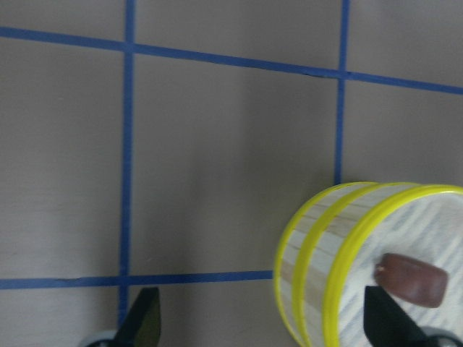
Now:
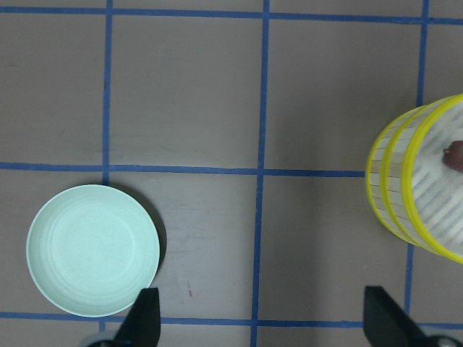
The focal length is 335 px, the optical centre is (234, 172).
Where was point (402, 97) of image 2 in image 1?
[317, 170]
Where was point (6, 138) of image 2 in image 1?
out of view
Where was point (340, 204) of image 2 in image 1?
[240, 317]
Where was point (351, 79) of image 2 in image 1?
[254, 146]
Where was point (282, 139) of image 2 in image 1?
[158, 231]
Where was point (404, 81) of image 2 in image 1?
[319, 150]
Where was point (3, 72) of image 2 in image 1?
out of view
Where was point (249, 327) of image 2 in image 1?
out of view
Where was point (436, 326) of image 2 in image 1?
out of view
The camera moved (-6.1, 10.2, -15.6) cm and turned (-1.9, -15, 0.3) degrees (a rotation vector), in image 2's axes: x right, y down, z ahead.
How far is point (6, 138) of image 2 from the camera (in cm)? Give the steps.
Match in image 1: out of view, so can't triangulate
Depth by eye ≈ 52.0 cm
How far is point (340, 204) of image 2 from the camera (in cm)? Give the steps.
Match in image 1: (240, 317)
Lens distortion: small
Without the rotation = (240, 317) rotated by (1.9, 15, -0.3) degrees = (330, 309)
Shift in y = 309 − 204 = 105 px
Pixels from centre = 309 − 172 = 137 px
Depth = (focal length × move down − pixels from centre × move ahead) / shift = (335 × 10.2 − 137 × (-15.6)) / 105 = (3417 − (-2137.2)) / 105 = 5554.2 / 105 = 52.9 cm
